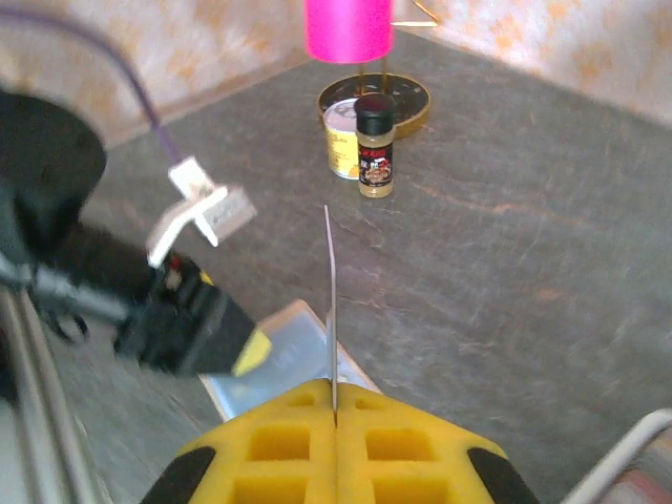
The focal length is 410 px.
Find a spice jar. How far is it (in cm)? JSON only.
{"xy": [374, 109], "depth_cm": 38.8}
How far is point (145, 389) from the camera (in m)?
0.33
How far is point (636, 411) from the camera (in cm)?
28.7
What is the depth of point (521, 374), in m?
0.31
